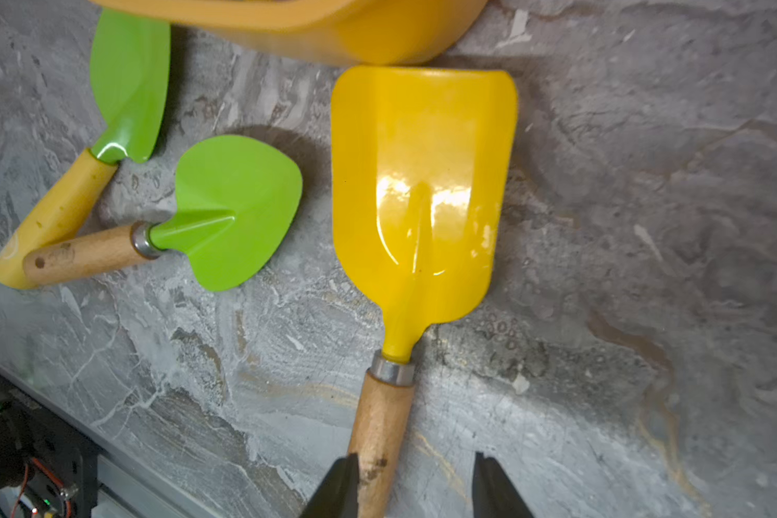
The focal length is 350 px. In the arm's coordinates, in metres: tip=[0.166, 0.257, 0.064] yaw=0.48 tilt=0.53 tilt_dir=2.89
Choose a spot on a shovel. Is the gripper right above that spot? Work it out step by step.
Shovel: pixel (423, 127)
Spot straight below the gripper: (475, 389)
Offset right in the picture ≈ -0.015 m
Offset up in the picture ≈ 0.096 m
Picture right, in the arm's axes = (cos(yaw), sin(yaw)) = (cos(0.48), sin(0.48)) = (0.887, 0.462)
Picture up, in the arm's axes = (-sin(yaw), cos(yaw)) = (-0.462, 0.887)
Move = offset right · picture right + offset up · picture up = -0.015 · (0.887, 0.462) + 0.096 · (-0.462, 0.887) = (-0.058, 0.078) m
New position = tip + move = (0.166, 0.257) + (-0.058, 0.078) = (0.108, 0.335) m
Length of the move = √((-0.058)² + 0.078²) = 0.097 m
Lined up (within 0.02 m)? 0.097 ≥ 0.02, so no
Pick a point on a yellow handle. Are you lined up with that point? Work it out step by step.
Yellow handle: pixel (54, 221)
Spot straight below the gripper: (475, 389)
Offset right in the picture ≈ -0.256 m
Offset up in the picture ≈ 0.065 m
Picture right, in the arm's axes = (cos(yaw), sin(yaw)) = (cos(0.48), sin(0.48)) = (0.887, 0.462)
Picture up, in the arm's axes = (-sin(yaw), cos(yaw)) = (-0.462, 0.887)
Move = offset right · picture right + offset up · picture up = -0.256 · (0.887, 0.462) + 0.065 · (-0.462, 0.887) = (-0.257, -0.061) m
New position = tip + move = (0.166, 0.257) + (-0.257, -0.061) = (-0.091, 0.196) m
Length of the move = √((-0.257)² + (-0.061)²) = 0.264 m
Lined up (within 0.02 m)? 0.264 ≥ 0.02, so no
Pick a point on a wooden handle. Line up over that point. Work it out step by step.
Wooden handle: pixel (96, 253)
Spot straight below the gripper: (475, 389)
Offset right in the picture ≈ -0.212 m
Offset up in the picture ≈ 0.048 m
Picture right, in the arm's axes = (cos(yaw), sin(yaw)) = (cos(0.48), sin(0.48)) = (0.887, 0.462)
Picture up, in the arm's axes = (-sin(yaw), cos(yaw)) = (-0.462, 0.887)
Move = offset right · picture right + offset up · picture up = -0.212 · (0.887, 0.462) + 0.048 · (-0.462, 0.887) = (-0.210, -0.055) m
New position = tip + move = (0.166, 0.257) + (-0.210, -0.055) = (-0.044, 0.202) m
Length of the move = √((-0.210)² + (-0.055)²) = 0.217 m
Lined up before moving (within 0.02 m)? 0.217 ≥ 0.02, so no
